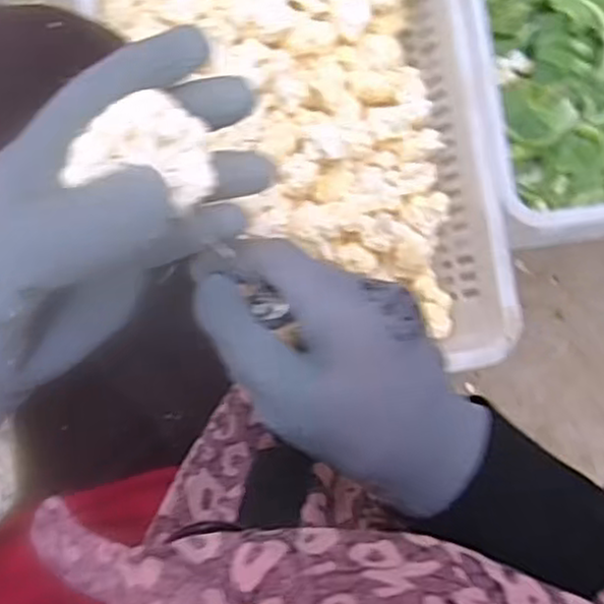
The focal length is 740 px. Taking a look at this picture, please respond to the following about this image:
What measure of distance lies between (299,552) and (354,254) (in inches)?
19.63

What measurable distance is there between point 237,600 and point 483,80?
1.937 ft

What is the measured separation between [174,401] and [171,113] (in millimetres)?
198

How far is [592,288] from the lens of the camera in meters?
1.088

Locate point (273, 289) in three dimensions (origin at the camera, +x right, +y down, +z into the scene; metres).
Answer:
(-0.014, -0.006, 0.318)

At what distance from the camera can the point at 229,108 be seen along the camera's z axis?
29.4cm

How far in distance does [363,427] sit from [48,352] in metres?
0.137

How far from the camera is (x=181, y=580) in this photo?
25.7 cm

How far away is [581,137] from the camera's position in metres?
1.035

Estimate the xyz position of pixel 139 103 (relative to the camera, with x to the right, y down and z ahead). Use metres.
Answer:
(-0.063, -0.077, 0.275)

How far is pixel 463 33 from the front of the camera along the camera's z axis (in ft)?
2.361

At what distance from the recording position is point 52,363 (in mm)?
302

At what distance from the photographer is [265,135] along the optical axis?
0.744 meters

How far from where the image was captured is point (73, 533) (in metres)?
0.292

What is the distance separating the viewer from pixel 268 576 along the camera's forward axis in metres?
0.262

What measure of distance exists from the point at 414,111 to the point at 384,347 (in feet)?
1.669

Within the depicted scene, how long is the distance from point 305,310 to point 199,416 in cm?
14.2

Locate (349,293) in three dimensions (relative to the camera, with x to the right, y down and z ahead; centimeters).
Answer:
(1.8, -0.4, 31.3)
